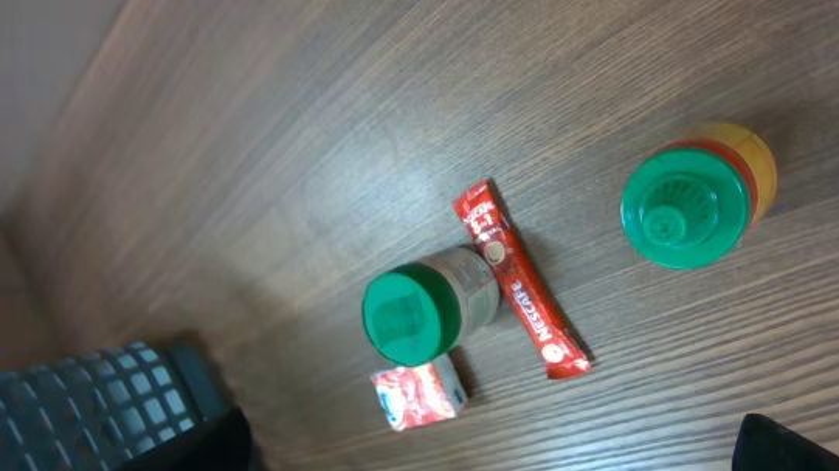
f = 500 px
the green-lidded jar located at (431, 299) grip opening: 0.061 meters
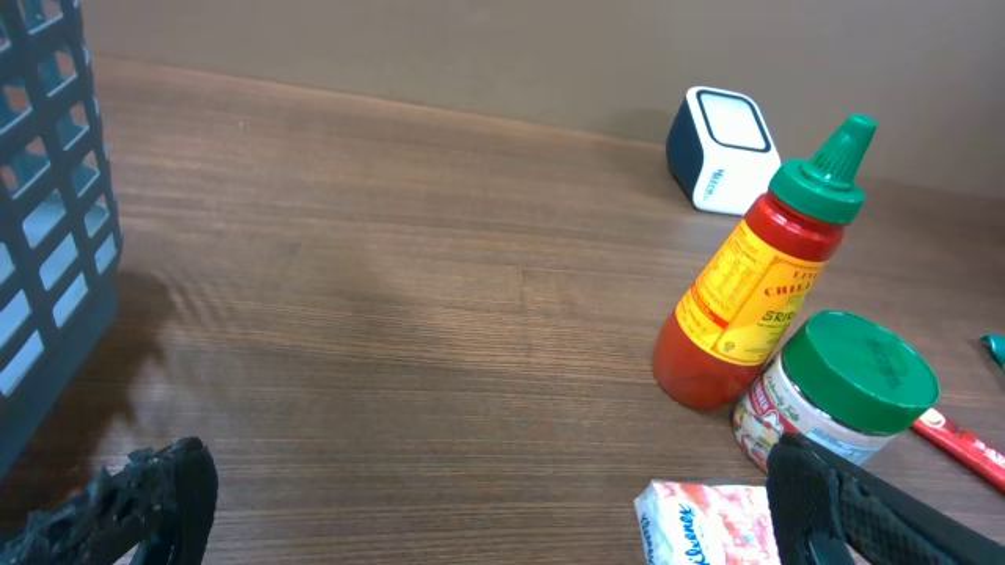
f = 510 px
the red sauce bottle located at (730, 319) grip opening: 0.047 meters
